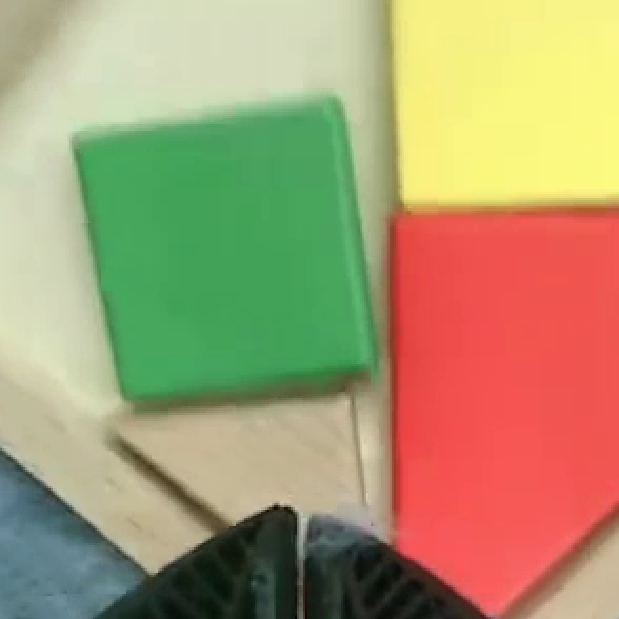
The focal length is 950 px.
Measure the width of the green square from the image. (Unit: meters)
Roughly 0.035 m
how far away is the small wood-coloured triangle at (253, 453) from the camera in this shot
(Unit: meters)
Roughly 0.137 m
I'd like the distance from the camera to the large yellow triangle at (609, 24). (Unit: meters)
Roughly 0.116 m
